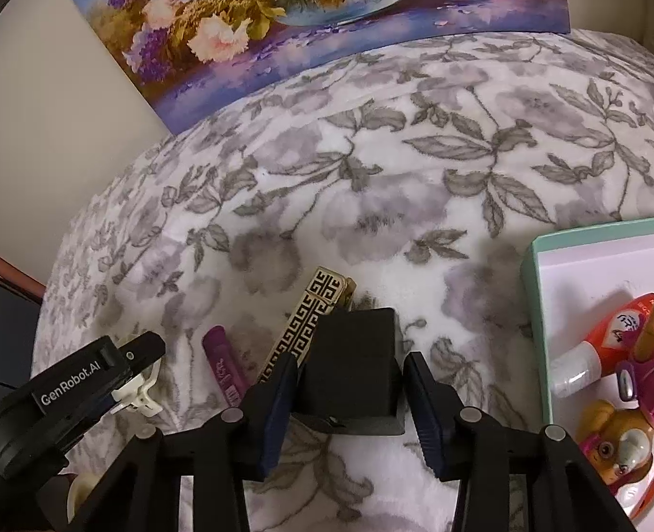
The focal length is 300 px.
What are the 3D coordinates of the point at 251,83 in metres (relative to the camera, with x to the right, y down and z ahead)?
(-0.103, -0.241, 0.328)

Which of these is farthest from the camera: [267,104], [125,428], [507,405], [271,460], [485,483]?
[267,104]

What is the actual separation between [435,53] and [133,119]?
1.590 feet

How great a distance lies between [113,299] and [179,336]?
13.4cm

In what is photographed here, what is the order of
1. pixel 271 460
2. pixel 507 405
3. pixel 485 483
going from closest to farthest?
1. pixel 485 483
2. pixel 271 460
3. pixel 507 405

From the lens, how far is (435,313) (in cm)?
14.0

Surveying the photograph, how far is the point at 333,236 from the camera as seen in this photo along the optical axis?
0.601ft

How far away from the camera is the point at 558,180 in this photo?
137 millimetres

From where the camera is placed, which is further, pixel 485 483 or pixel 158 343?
pixel 158 343

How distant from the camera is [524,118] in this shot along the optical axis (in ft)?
0.542

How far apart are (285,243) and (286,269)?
0.020 metres

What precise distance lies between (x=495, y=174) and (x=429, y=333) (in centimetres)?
10.8

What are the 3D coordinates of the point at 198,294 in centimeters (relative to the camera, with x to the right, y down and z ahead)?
(-10.0, 2.1, 21.3)

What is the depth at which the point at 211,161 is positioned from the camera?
293 millimetres

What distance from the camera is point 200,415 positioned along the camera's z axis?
169 millimetres

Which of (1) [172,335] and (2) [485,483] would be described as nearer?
(2) [485,483]

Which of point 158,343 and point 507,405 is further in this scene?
point 158,343

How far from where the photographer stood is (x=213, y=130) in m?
0.331

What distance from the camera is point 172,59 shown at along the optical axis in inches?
11.24

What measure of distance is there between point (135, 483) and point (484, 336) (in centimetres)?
14.8

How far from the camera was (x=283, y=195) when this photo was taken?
215mm

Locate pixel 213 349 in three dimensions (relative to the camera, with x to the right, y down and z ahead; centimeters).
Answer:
(-7.3, 5.2, 17.3)

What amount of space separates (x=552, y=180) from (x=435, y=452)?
0.170 meters
